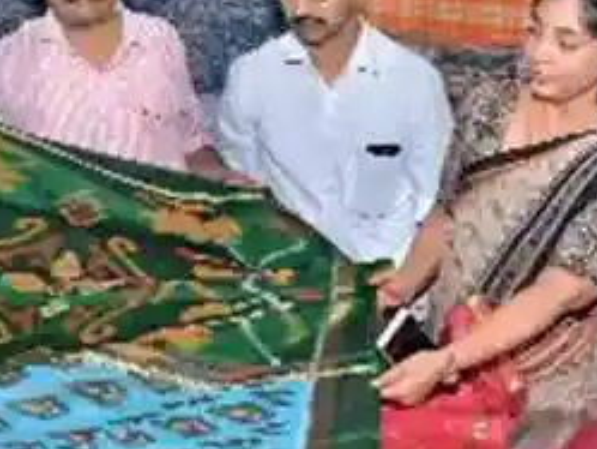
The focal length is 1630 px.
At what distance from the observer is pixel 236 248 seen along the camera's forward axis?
252 cm

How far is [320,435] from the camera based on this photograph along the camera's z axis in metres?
2.07

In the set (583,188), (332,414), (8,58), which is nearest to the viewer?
(332,414)

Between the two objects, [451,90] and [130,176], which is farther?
[451,90]

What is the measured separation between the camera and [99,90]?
3.25m

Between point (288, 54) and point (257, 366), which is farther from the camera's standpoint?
point (288, 54)

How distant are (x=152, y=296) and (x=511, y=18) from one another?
2884 millimetres

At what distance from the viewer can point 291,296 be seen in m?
2.44

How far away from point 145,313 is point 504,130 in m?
0.69

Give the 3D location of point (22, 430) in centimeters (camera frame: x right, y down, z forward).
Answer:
(-35, 26, 207)

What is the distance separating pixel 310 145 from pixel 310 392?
4.73 feet

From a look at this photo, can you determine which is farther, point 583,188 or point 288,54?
point 288,54

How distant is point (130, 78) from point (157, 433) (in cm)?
132

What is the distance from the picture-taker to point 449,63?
497 centimetres

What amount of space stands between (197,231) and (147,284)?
4.8 inches

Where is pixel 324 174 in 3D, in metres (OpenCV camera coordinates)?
(0.06, -0.11, 3.59)

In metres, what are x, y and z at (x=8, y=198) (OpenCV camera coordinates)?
(-0.45, -0.04, 2.52)

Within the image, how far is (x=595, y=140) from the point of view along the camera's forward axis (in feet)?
8.33

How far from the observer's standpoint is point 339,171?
3.59 metres

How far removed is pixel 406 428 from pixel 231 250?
1.62 feet

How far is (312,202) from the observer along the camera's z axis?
358 cm

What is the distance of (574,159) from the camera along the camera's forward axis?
2.55 metres

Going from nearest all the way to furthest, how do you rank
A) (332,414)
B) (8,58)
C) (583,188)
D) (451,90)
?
1. (332,414)
2. (583,188)
3. (8,58)
4. (451,90)
